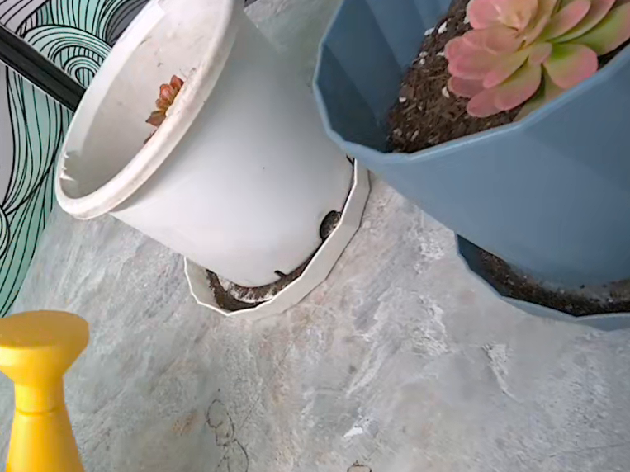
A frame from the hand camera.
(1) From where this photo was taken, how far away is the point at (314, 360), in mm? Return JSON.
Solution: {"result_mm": 323}
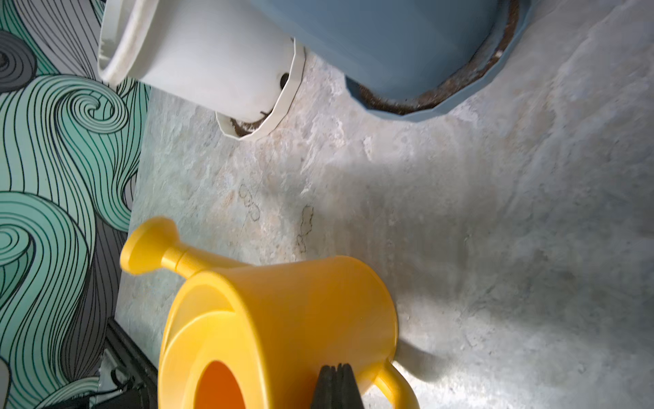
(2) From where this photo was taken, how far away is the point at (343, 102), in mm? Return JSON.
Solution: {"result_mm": 205}
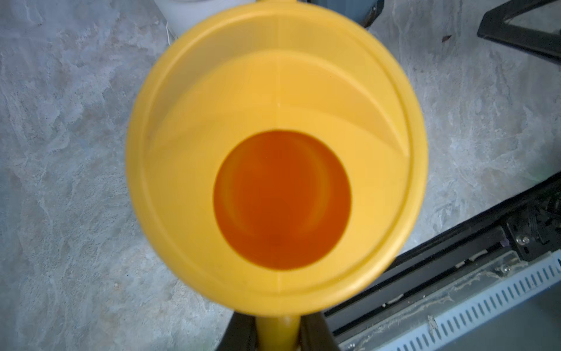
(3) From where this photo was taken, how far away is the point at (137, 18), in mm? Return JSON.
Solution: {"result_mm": 335}
